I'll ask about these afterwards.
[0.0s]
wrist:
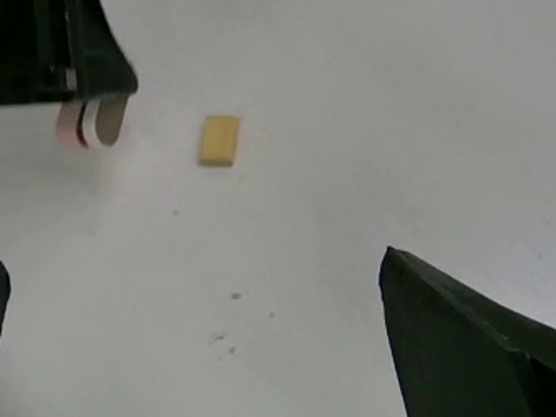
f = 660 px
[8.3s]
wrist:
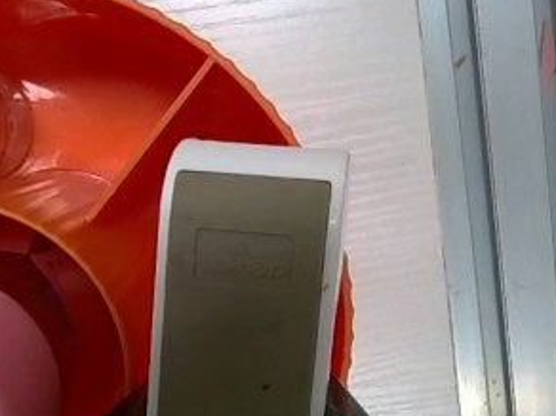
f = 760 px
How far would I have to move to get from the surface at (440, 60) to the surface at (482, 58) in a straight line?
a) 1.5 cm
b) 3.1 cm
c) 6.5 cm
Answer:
a
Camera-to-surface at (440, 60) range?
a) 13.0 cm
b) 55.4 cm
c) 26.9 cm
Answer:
c
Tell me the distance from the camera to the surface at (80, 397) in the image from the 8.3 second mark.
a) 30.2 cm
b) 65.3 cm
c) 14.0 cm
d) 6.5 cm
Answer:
c
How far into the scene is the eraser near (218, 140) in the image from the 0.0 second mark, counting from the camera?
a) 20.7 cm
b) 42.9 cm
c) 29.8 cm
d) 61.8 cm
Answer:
b
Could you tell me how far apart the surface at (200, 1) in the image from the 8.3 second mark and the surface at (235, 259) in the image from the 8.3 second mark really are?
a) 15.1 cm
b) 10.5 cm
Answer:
a
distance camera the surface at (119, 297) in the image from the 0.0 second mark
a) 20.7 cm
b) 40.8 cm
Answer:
b
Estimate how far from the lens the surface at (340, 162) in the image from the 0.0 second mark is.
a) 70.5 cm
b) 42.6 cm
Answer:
b
